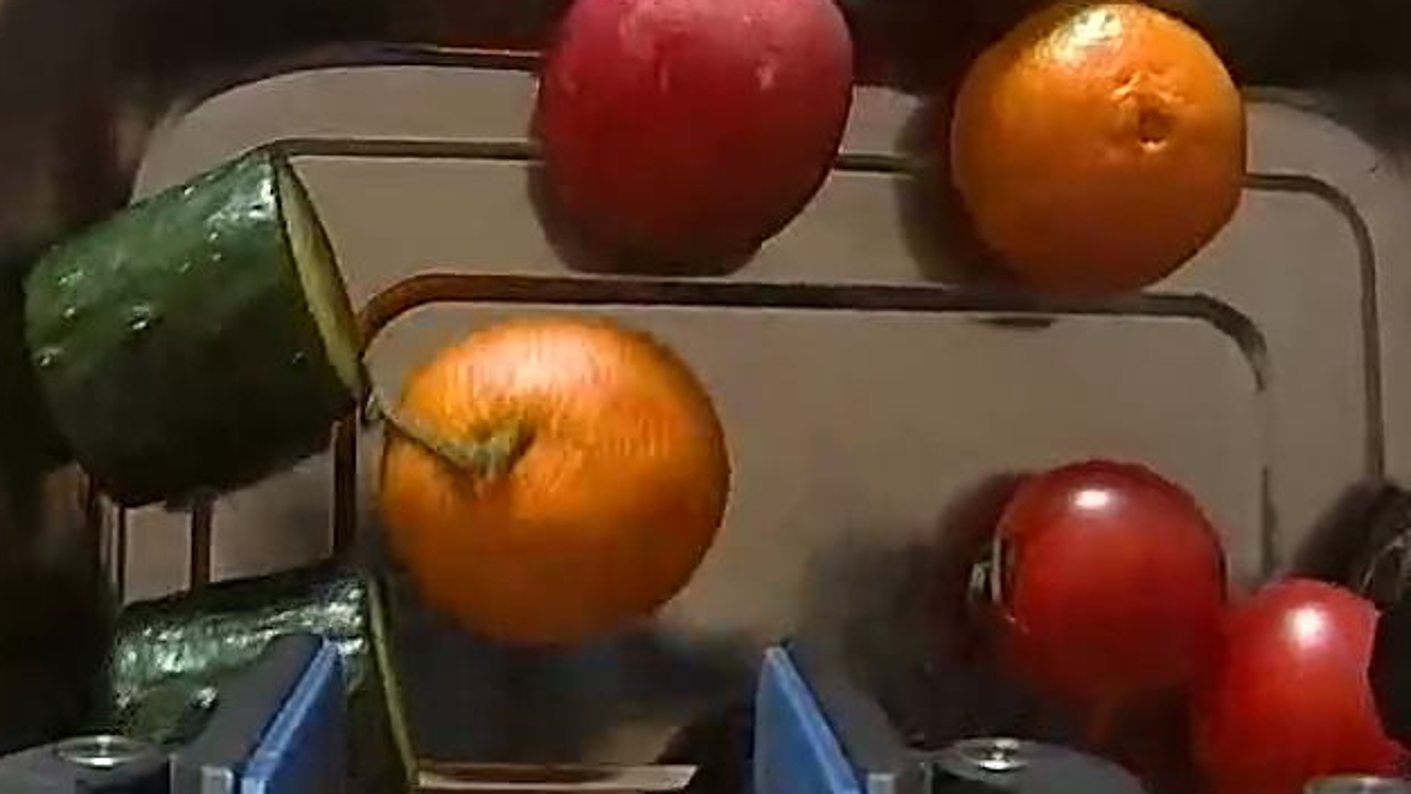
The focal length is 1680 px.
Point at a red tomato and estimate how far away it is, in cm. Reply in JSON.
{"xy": [1103, 589], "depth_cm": 21.1}
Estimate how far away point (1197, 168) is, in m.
0.21
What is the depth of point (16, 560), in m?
0.21
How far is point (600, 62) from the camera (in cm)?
20.7
